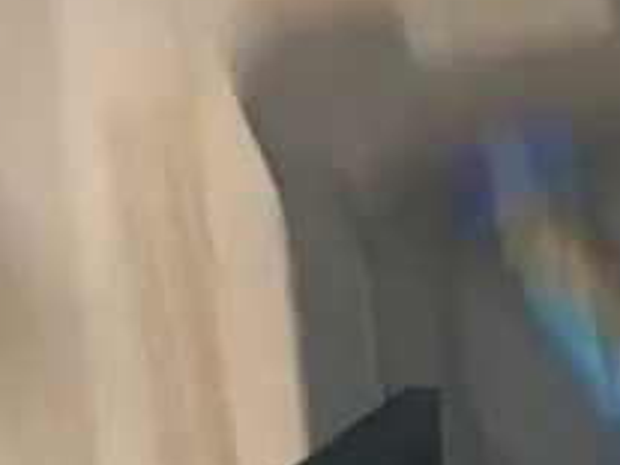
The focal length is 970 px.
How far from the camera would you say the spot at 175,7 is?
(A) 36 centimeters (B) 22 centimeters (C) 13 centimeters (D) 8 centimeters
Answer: A
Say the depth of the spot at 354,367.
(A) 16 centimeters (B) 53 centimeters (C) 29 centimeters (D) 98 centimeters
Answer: C
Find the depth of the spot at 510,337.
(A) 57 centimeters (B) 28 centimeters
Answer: B
